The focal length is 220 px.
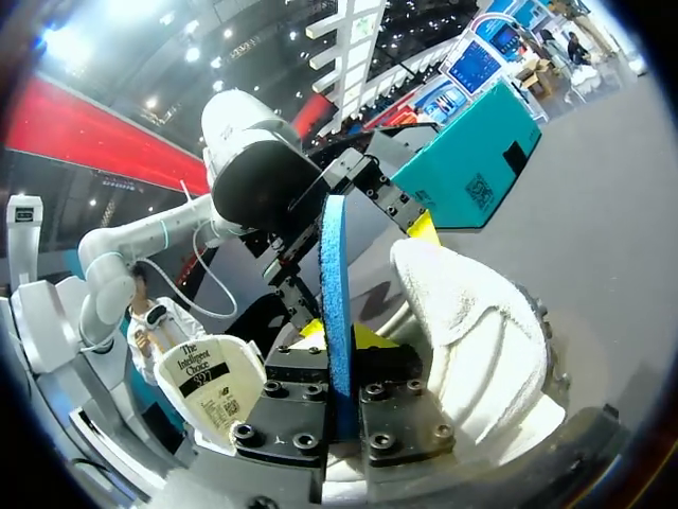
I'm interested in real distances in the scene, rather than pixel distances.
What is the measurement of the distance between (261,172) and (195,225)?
1.883 ft

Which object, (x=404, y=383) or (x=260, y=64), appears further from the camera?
(x=260, y=64)

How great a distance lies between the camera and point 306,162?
15.3 cm

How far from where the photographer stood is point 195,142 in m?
4.40

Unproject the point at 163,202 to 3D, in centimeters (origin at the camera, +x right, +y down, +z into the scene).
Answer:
(-450.2, -105.6, 422.0)

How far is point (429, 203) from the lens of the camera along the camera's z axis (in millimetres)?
376

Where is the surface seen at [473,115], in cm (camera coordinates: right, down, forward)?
(20.5, -20.6, 27.2)

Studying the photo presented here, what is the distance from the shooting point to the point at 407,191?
416mm

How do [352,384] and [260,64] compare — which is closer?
[352,384]

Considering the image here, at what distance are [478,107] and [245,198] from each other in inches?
14.65

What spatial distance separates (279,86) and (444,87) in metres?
5.04

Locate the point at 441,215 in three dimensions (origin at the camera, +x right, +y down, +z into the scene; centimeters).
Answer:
(17.2, -5.1, 37.1)

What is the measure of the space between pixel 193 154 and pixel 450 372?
651.1 cm

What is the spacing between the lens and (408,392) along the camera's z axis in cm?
6.3

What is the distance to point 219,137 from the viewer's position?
0.20 metres

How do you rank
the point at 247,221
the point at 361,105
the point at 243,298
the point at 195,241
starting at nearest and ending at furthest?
the point at 247,221
the point at 195,241
the point at 243,298
the point at 361,105

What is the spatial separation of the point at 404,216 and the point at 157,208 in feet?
20.35

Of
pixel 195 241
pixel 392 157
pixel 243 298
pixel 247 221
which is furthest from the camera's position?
pixel 243 298

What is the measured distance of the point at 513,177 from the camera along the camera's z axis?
0.28m

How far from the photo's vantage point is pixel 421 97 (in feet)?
19.37

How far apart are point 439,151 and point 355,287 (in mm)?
410

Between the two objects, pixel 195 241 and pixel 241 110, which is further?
pixel 195 241

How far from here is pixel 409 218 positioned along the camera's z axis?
13.7cm
